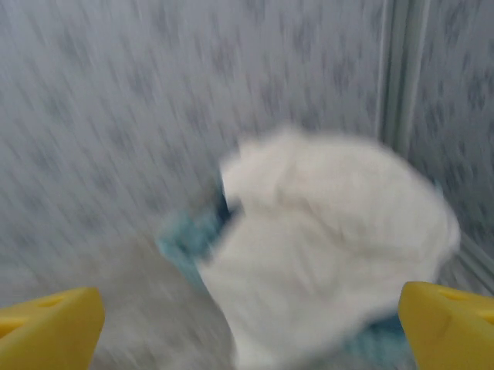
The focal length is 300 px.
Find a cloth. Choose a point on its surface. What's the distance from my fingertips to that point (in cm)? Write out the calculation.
Where the fingertips would meet: pixel (251, 299), depth ~ 9.3 cm
Cloth: pixel (340, 223), depth ~ 31.3 cm
Forward = object depth - fingertip depth = 31.3 - 9.3 = 22.0 cm
Right of the fingertips ~ 9.5 cm
Down from the fingertips ~ 0.5 cm
Distance = sqrt(forward**2 + right**2 + down**2) = sqrt(22.0**2 + 9.5**2 + 0.5**2) = 24.0 cm
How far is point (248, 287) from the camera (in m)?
0.29
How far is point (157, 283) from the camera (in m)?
0.42
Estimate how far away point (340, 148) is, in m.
0.35
